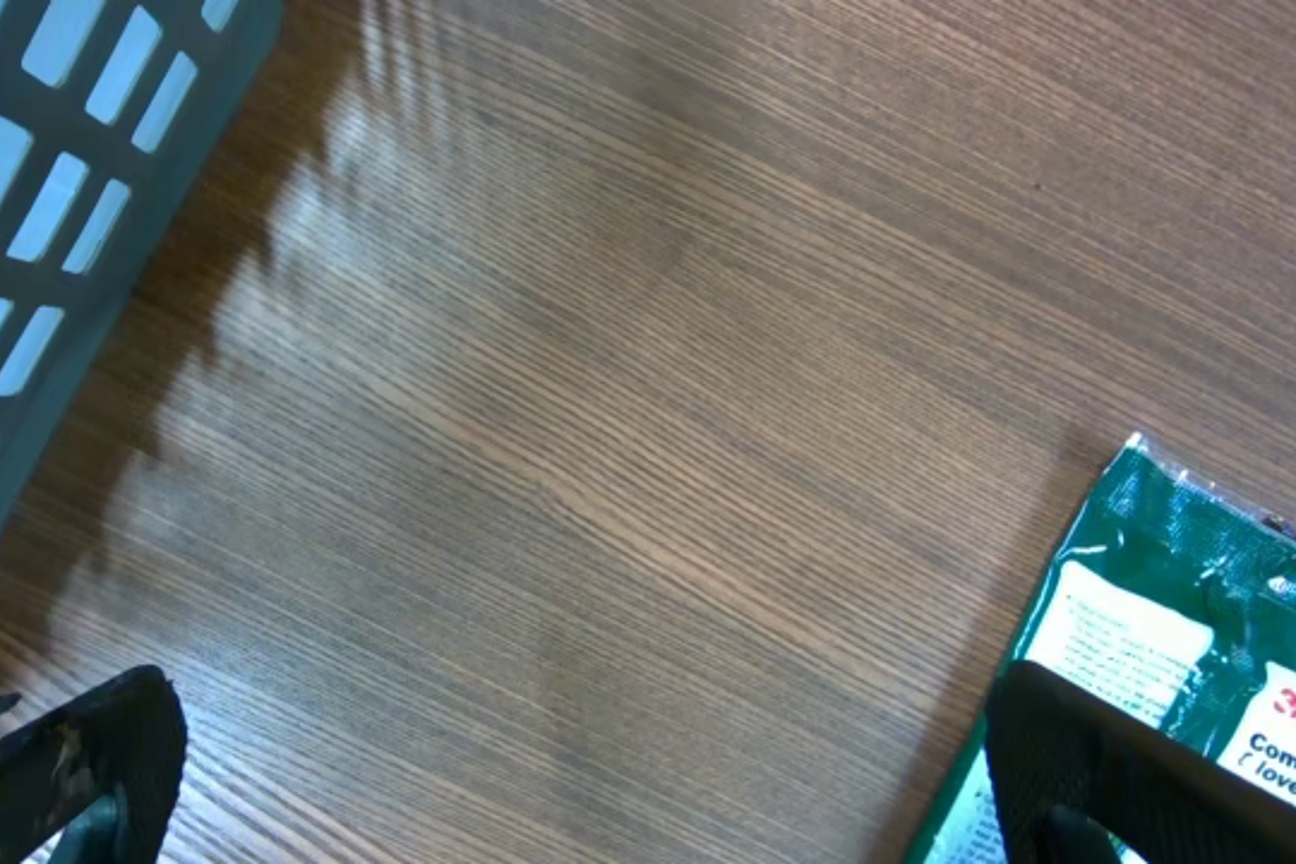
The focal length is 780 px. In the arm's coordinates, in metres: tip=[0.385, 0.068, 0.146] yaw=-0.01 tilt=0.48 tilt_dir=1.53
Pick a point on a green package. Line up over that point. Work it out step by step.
Green package: at (1189, 620)
Going straight down, the gripper lands at: (578, 547)
Gap right in the picture ≈ 0.200 m
Gap up in the picture ≈ -0.022 m
Picture right, in the arm's axes = (cos(yaw), sin(yaw)) = (cos(-0.01), sin(-0.01)) = (1.000, -0.010)
Picture up, in the arm's axes = (-sin(yaw), cos(yaw)) = (0.010, 1.000)
Move = gap right × picture right + gap up × picture up = 0.200 × (1.000, -0.010) + (-0.022) × (0.010, 1.000) = (0.200, -0.024) m
Target = tip + move = (0.385, 0.068) + (0.200, -0.024) = (0.585, 0.044) m
Length of the move = √(0.200² + (-0.024)²) = 0.201 m
Lined up before the move (within 0.02 m)? 0.201 ≥ 0.02, so no
